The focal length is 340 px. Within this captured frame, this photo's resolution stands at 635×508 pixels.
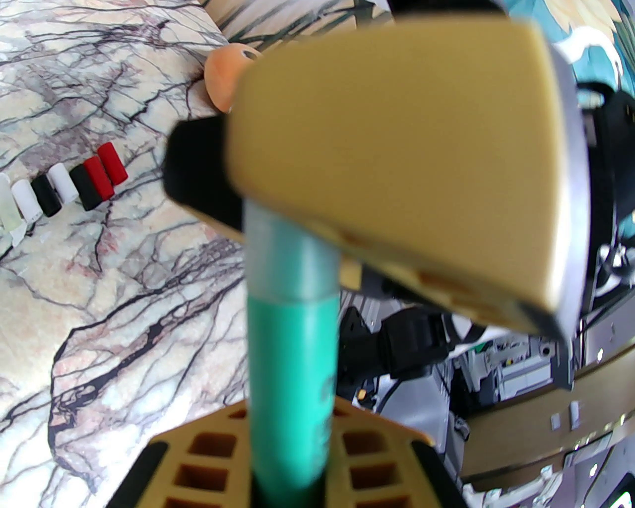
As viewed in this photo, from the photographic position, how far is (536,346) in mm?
652

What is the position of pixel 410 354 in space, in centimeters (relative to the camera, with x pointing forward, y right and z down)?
(34.6, 13.9, 12.6)

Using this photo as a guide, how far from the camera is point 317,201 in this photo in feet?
0.10

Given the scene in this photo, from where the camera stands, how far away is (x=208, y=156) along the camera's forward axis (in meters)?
0.06

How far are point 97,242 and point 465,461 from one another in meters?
3.36

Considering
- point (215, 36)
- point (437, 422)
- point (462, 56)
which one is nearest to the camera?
point (462, 56)

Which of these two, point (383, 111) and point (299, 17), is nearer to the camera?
point (383, 111)

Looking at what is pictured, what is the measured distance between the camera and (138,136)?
0.982 ft

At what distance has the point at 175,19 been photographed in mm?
431

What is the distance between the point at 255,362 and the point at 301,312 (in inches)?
0.45

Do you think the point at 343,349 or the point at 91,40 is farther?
the point at 343,349

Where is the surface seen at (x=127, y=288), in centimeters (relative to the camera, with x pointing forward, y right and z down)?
(23.7, -12.7, 3.5)

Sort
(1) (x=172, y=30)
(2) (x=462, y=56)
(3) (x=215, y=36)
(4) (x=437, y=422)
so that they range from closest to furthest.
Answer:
(2) (x=462, y=56) < (1) (x=172, y=30) < (3) (x=215, y=36) < (4) (x=437, y=422)

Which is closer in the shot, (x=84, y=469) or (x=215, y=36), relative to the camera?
(x=84, y=469)

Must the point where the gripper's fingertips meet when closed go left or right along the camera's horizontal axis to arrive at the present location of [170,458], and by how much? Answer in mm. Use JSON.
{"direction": "left", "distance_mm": 20}

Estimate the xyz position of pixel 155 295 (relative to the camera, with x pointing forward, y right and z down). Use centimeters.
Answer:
(25.5, -11.0, 4.3)

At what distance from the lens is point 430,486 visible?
0.143 ft

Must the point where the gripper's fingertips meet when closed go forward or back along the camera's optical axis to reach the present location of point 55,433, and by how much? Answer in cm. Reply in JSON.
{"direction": "forward", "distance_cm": 4.9}

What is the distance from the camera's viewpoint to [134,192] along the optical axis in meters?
0.28

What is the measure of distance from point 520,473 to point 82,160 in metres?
3.45

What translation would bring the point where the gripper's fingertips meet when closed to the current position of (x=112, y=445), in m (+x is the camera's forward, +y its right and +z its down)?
(0.078, -0.117, 0.094)

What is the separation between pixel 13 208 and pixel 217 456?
219 mm

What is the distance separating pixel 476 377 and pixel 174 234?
131.2 centimetres

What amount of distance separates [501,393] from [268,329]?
4.06 meters

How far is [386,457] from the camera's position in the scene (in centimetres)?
5.6

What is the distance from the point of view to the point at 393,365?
356 mm

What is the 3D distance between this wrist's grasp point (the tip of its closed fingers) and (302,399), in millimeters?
50
